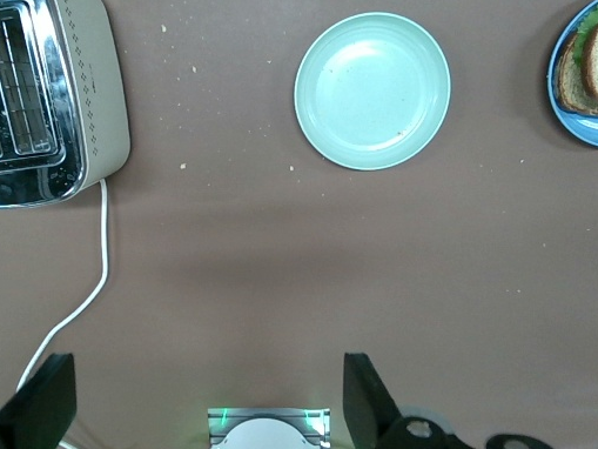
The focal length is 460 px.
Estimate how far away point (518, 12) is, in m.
0.57
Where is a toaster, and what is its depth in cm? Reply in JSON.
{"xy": [15, 57], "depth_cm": 46.1}
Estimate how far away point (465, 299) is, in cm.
66.3
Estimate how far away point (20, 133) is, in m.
0.46
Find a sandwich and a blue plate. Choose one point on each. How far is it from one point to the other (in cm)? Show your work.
Sandwich: pixel (584, 67), depth ≈ 54.6 cm
Blue plate: pixel (373, 79), depth ≈ 59.4 cm
Offset across the image ≈ 24.3 cm
Depth offset = 59.4 − 54.6 = 4.8 cm
Straight-line distance = √(offset across the image² + depth offset²) = √(24.3² + 4.8²) = 24.8 cm
